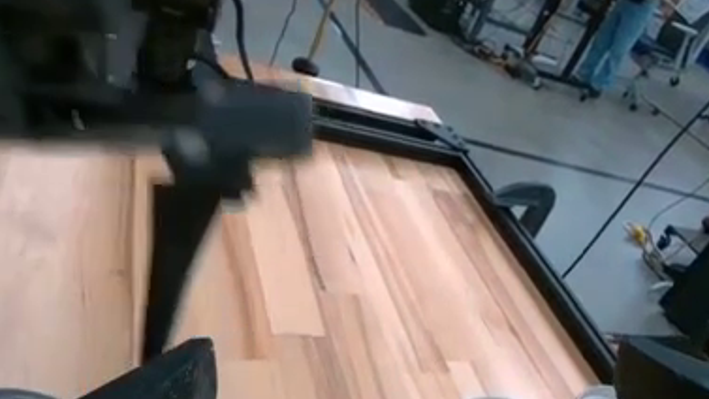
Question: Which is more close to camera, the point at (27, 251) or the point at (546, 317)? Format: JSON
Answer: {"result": "point at (27, 251)"}

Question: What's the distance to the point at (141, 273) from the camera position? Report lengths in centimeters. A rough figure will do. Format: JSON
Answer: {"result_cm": 43}

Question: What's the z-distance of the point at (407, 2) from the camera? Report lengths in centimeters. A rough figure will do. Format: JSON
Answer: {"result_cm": 526}

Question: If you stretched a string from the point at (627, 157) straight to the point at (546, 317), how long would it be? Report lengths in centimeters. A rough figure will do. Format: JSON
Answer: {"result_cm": 402}

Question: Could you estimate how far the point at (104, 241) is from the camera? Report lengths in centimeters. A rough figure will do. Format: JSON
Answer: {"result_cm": 45}

